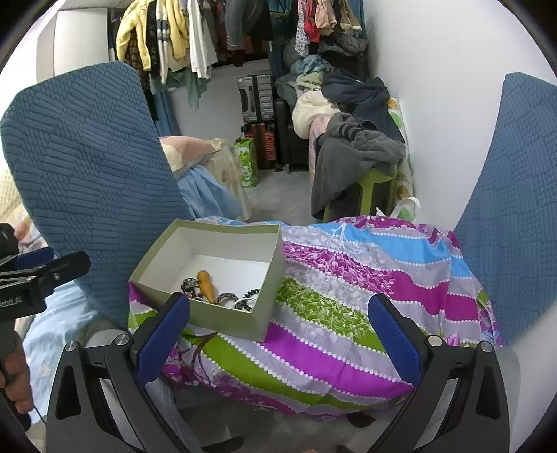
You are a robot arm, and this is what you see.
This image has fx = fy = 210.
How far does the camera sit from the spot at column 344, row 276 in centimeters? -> Estimated at 39.8 cm.
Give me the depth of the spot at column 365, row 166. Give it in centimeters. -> Somewhere near 68.8 cm.
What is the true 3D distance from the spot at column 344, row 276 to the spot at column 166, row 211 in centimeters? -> Estimated: 42.4 cm.
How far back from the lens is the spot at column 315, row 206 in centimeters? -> Depth: 108.2 cm.
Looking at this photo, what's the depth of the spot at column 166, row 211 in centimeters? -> About 46.3 cm.
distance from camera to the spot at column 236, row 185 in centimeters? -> Depth: 96.1 cm.
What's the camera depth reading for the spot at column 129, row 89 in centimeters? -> Close to 29.9 cm.
